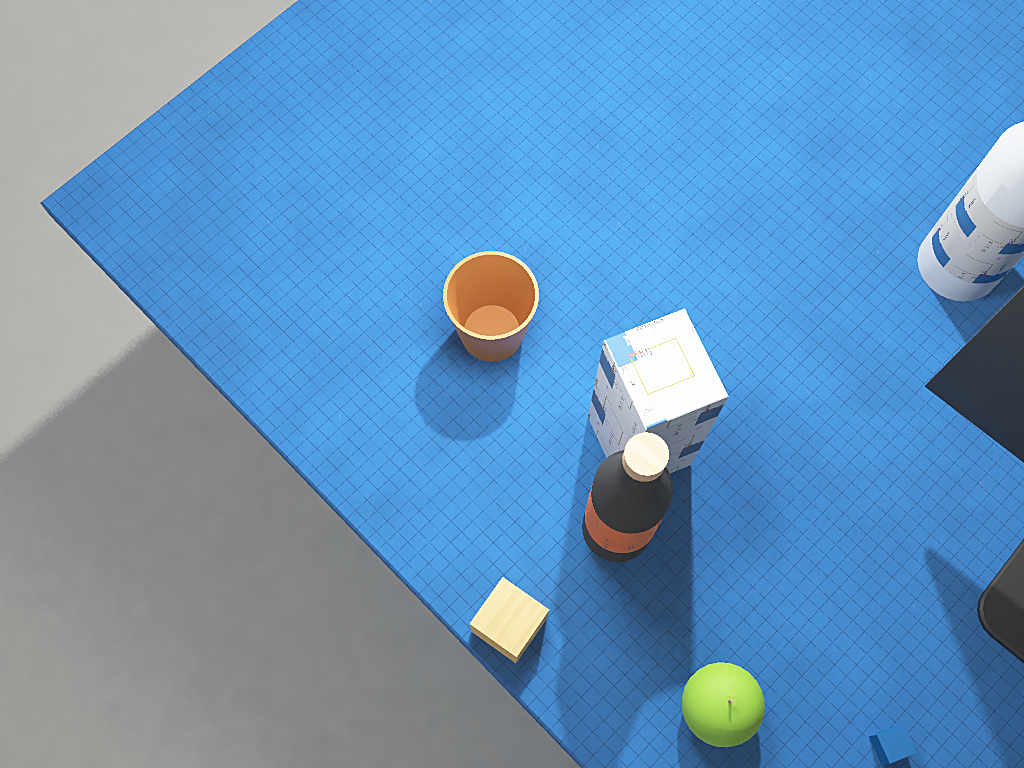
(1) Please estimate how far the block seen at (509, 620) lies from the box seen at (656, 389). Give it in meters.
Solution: 0.230
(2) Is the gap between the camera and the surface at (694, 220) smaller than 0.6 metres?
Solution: Nope
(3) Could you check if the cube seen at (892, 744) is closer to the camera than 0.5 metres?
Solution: Nope
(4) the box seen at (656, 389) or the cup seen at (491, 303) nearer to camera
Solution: box
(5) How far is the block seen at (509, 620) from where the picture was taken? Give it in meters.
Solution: 0.975
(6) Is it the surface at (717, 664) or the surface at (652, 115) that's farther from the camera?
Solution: surface at (652, 115)
